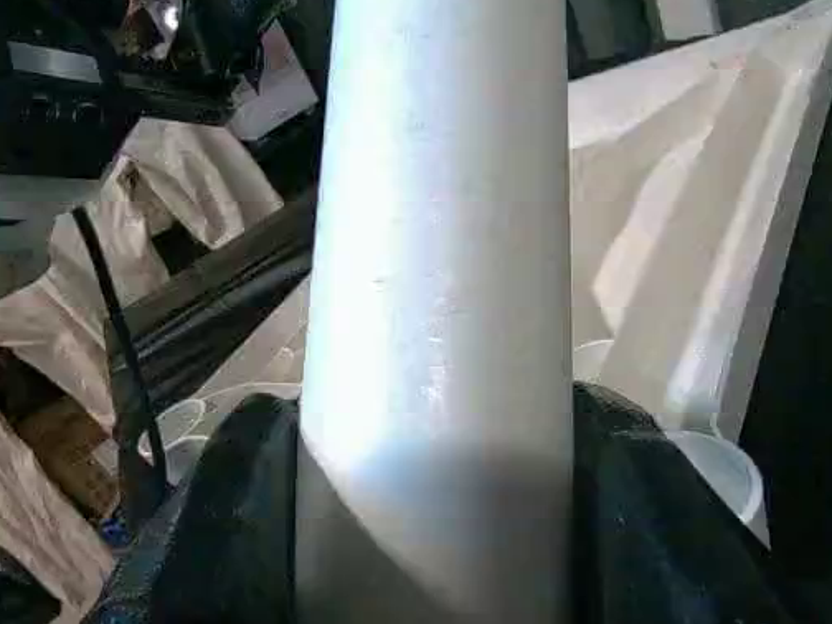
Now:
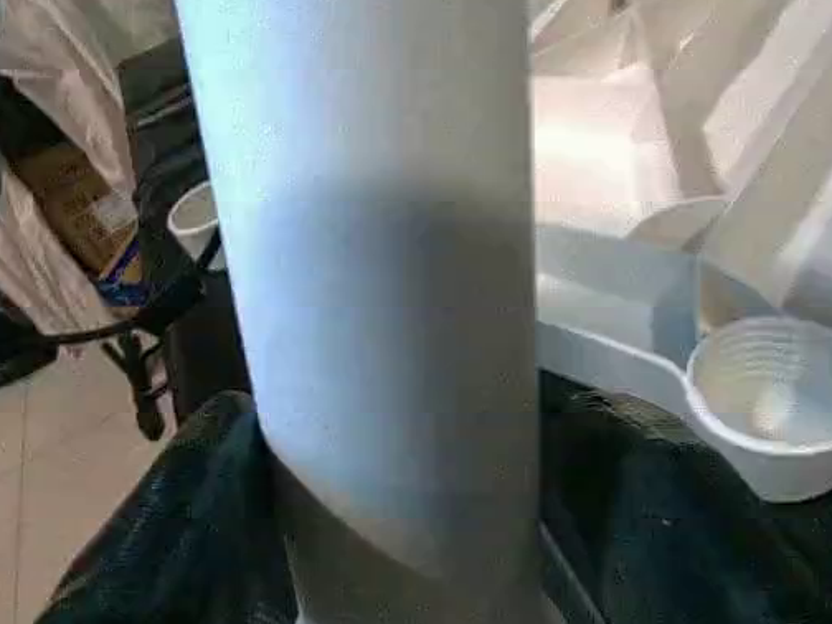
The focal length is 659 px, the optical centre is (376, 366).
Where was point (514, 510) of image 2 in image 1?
on the gripper
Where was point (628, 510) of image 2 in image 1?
on the gripper
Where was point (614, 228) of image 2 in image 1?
hidden
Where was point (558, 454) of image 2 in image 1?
on the gripper
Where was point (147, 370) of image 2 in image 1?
hidden
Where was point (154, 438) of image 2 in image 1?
out of view
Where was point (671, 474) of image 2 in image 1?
on the gripper
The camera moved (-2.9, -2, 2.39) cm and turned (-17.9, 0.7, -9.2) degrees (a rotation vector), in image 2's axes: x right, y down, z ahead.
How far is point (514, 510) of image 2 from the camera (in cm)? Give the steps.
Same point in image 1: it moves with the camera, so can't triangulate
Depth ~ 9.1 cm
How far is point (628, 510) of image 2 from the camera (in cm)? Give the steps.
Same point in image 1: it moves with the camera, so can't triangulate
Depth ~ 7.9 cm
